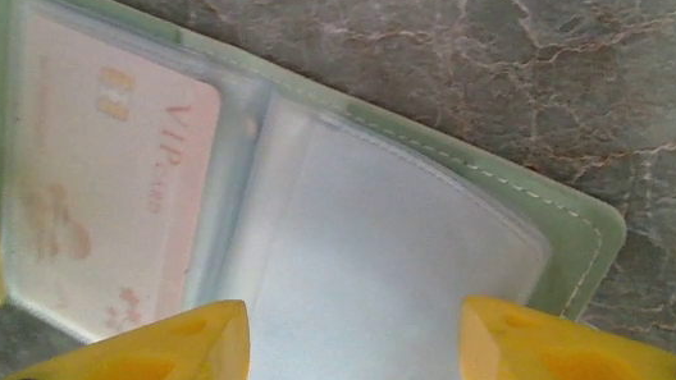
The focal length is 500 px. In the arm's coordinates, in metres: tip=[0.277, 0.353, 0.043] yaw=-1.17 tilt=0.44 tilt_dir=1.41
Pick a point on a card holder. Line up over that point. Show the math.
Card holder: at (575, 225)
Going straight down, the gripper lands at: (380, 277)
Error right in the picture ≈ 0.038 m
Error up in the picture ≈ 0.014 m
Picture right, in the arm's axes = (cos(yaw), sin(yaw)) = (cos(-1.17), sin(-1.17)) = (0.390, -0.921)
Picture up, in the arm's axes = (-sin(yaw), cos(yaw)) = (0.921, 0.390)
Move = error right × picture right + error up × picture up = 0.038 × (0.390, -0.921) + 0.014 × (0.921, 0.390) = (0.028, -0.030) m
Goal = tip + move = (0.277, 0.353) + (0.028, -0.030) = (0.305, 0.323) m
Length of the move = √(0.028² + (-0.030)²) = 0.041 m
Lined up already (within 0.02 m)? 0.041 ≥ 0.02, so no
